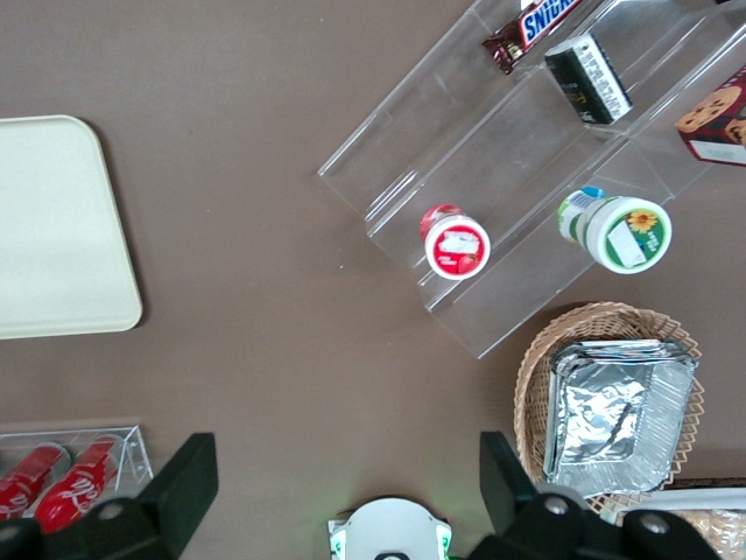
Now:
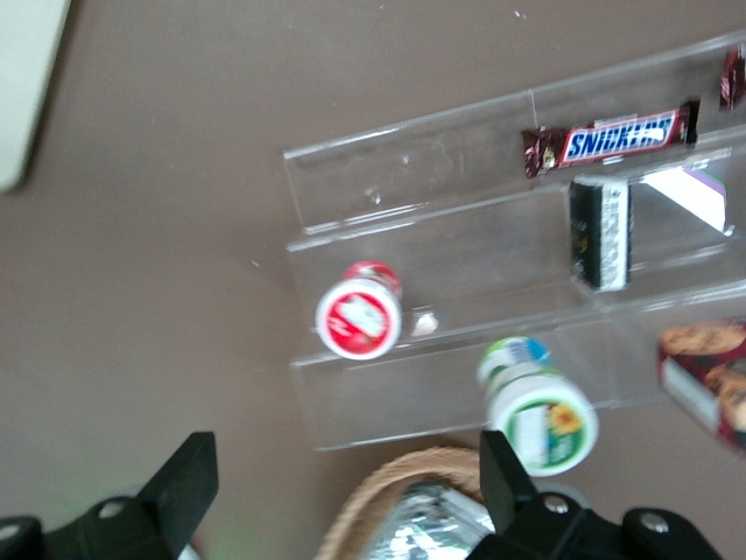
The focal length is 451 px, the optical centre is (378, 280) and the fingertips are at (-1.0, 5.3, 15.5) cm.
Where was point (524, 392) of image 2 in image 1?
[604, 220]
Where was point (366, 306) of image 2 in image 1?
[457, 234]
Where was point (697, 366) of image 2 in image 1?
[716, 128]
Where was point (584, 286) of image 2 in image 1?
[600, 126]
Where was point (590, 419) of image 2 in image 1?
[660, 210]
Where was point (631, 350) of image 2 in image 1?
[661, 149]
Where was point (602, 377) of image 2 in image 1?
[651, 183]
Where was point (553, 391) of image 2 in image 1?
[623, 207]
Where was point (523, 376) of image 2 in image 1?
[596, 211]
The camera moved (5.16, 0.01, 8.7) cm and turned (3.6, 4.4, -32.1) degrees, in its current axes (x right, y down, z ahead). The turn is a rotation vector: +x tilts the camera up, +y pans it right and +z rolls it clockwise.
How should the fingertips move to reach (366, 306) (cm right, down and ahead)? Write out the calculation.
In image 1: (457, 234)
Lens distortion: small
Without the rotation = (457, 234) rotated by (-3.6, -4.4, 32.1) degrees = (428, 300)
Parallax in x = 428 − 366 = 62 px
Pixels from centre = 428 − 378 = 50 px
Depth = (focal length × move right − pixels from centre × move ahead) ÷ parallax = (451 × 5.16 − 50 × 8.7) ÷ 62 = (2327.16 − 435) ÷ 62 = 1892.16 ÷ 62 = 30.5 cm
Right of the camera = (x − centre x) × depth ÷ focal length = (366 − 378) × 30.5 ÷ 451 = -0.8 cm
Down from the camera = (y − centre y) × depth ÷ focal length = (306 − 280) × 30.5 ÷ 451 = 1.8 cm
From the fingertips = (right, down, depth) − fingertips = (-0.8, 1.8, 30.5) − (-1.0, 5.3, 15.5) = (0.2, -3.5, 15.0) cm
If I closed now, would that point be between the fingertips? no
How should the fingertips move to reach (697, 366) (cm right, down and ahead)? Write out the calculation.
In image 1: (716, 128)
Lens distortion: small
Without the rotation = (716, 128) rotated by (-3.6, -4.4, 32.1) degrees = (684, 345)
Parallax in y = 345 − 366 = -21 px
Pixels from centre = 345 − 280 = 65 px
Depth = (focal length × move down − pixels from centre × move ahead) ÷ parallax = (451 × 0.01 − 65 × 8.7) ÷ (-21) = (4.51 − 565.5) ÷ (-21) = -560.99 ÷ (-21) = 26.7 cm
Right of the camera ≈ 19.2 cm
Down from the camera ≈ 5.2 cm
From the fingertips = (right, down, depth) − fingertips = (19.2, 5.2, 26.7) − (-1.0, 5.3, 15.5) = (20.2, -0.1, 11.2) cm
If I closed now, would that point be between the fingertips? no
